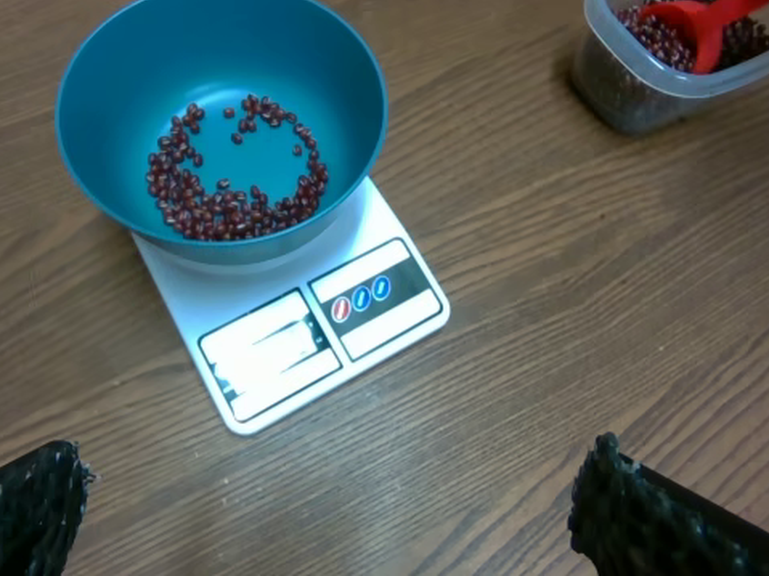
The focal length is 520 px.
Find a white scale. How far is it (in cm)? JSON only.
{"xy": [292, 320], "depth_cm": 31.1}
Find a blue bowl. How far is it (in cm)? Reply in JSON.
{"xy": [182, 52], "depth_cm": 31.6}
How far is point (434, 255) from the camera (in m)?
0.354
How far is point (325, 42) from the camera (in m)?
0.304
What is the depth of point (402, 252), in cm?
33.0
